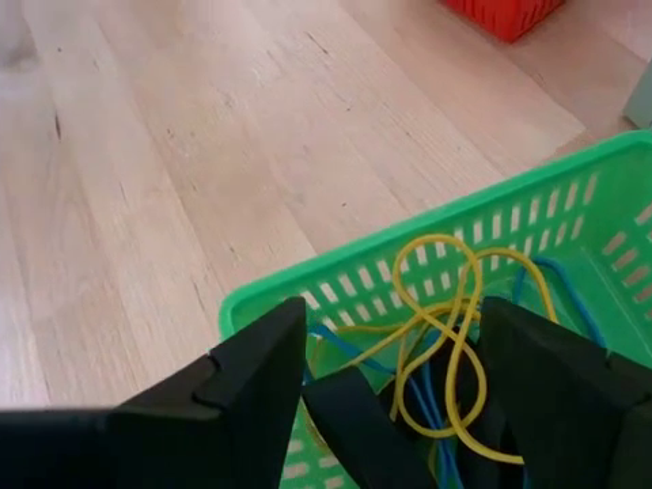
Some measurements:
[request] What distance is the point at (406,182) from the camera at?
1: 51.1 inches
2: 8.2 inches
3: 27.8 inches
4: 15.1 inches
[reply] 2: 8.2 inches
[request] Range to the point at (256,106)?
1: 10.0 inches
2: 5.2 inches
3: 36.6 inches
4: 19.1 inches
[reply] 1: 10.0 inches
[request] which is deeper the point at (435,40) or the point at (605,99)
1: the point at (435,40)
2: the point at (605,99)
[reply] 1: the point at (435,40)
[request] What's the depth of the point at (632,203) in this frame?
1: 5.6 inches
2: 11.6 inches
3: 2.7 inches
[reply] 1: 5.6 inches
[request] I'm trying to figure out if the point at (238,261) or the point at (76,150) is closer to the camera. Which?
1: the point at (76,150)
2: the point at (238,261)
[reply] 2: the point at (238,261)
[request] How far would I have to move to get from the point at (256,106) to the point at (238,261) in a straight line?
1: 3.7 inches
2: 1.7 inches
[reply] 1: 3.7 inches
